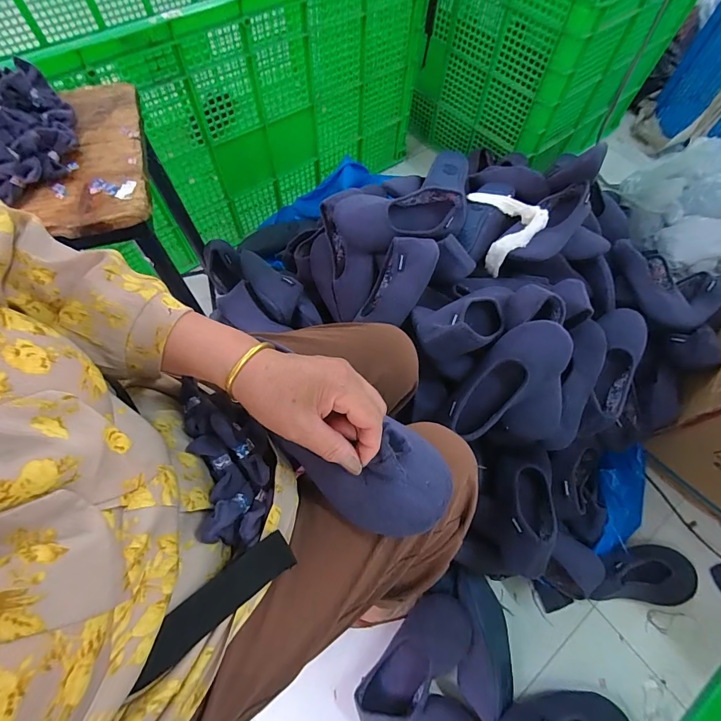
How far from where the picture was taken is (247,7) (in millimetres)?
720

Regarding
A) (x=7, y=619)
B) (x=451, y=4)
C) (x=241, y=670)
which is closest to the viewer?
(x=7, y=619)

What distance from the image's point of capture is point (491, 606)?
0.663 metres

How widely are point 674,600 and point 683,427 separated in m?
0.331

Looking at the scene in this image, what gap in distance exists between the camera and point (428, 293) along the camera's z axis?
703 mm

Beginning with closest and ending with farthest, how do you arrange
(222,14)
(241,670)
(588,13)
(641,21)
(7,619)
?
(7,619) → (241,670) → (222,14) → (588,13) → (641,21)

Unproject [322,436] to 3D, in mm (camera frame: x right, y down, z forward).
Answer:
(-29, 57, 283)

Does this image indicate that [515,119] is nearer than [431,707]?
No

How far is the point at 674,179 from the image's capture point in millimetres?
1053

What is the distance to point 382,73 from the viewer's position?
1.023 meters

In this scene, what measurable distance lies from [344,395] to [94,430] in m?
0.151

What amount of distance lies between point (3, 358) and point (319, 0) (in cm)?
96.9

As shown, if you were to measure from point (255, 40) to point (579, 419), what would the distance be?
98.5 cm

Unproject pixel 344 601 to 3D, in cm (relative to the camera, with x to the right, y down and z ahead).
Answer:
(-1.4, 20.8, 32.5)

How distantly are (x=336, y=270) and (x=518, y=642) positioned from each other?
2.573ft

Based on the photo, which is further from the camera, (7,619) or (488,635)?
(488,635)

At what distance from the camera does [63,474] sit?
181mm

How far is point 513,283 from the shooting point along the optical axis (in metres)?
0.720

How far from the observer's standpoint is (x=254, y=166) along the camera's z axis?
969 mm

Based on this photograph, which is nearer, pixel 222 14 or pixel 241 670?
pixel 241 670

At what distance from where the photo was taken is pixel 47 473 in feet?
0.571

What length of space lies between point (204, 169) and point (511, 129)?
88.1 cm

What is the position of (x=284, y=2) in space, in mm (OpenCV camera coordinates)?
(-152, -715, 752)
